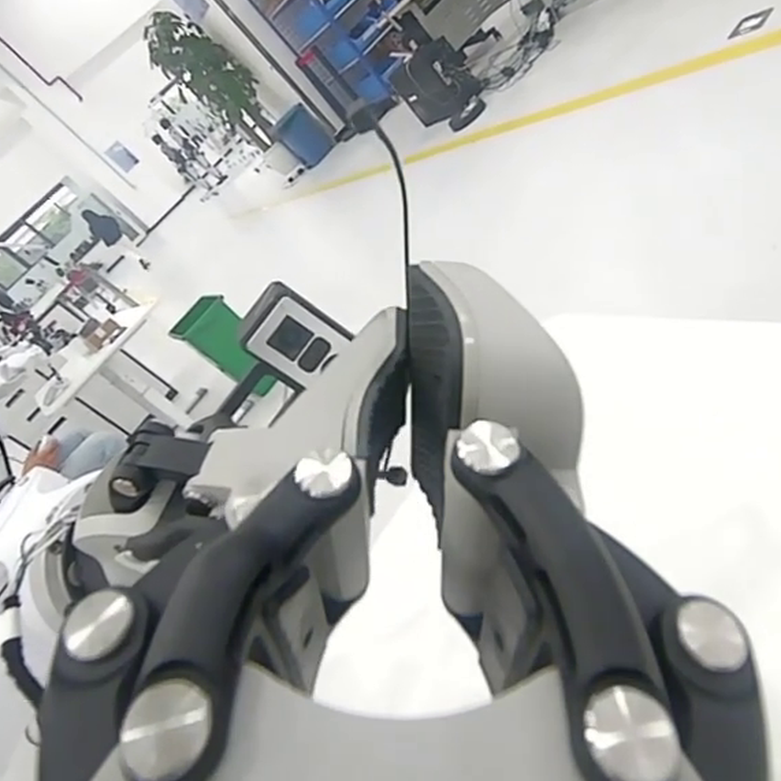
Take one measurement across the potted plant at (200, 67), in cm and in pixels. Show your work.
Physical span ≈ 117.8 cm
Endpoints: (145, 28), (258, 109)
Apparent span = √((258 - 145)² + (109 - 28)²) = 139 px
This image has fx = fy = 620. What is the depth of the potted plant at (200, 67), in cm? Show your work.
Distance = focal length × physical span / apparent span = 620 × 117.8 / 139 = 525.4 cm
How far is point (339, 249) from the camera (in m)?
3.47
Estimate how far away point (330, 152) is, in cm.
533.5
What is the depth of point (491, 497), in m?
0.08
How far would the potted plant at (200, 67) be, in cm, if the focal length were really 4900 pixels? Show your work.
Distance = focal length × physical span / apparent span = 4900 × 117.8 / 139 = 4152.7 cm
